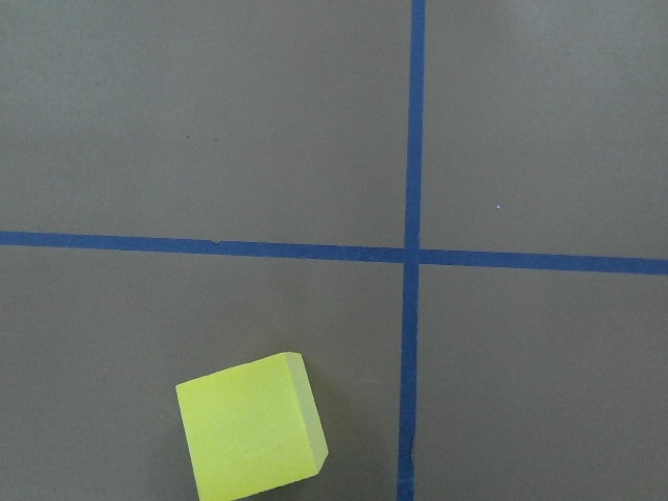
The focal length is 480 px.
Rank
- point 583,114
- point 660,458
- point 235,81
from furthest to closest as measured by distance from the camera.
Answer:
point 235,81 > point 583,114 > point 660,458

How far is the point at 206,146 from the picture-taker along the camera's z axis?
35.4 cm

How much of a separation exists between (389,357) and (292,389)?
8.2cm

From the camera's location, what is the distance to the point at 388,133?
1.121 ft

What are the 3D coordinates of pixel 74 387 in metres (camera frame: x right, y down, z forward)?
(-0.174, 0.091, 0.325)

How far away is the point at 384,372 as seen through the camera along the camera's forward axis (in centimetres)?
30.7

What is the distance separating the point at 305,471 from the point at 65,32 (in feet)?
1.247

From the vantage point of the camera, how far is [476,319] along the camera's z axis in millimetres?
308

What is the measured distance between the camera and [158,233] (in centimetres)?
34.3

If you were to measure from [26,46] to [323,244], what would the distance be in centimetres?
29.7

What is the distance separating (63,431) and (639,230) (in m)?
0.397

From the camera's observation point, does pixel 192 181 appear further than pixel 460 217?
Yes

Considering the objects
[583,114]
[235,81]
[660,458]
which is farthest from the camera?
[235,81]

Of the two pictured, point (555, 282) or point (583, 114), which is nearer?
point (555, 282)

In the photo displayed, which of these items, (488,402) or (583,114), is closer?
(488,402)

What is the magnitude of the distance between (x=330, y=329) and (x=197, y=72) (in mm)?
219

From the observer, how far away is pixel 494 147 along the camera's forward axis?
1.087ft

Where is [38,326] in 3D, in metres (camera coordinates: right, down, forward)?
(-0.206, 0.051, 0.337)

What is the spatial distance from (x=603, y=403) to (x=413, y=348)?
116mm

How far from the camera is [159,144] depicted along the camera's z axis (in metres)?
0.358

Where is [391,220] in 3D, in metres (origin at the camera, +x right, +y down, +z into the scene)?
(0.039, -0.022, 0.328)

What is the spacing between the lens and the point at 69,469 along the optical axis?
313mm

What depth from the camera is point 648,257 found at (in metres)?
0.306
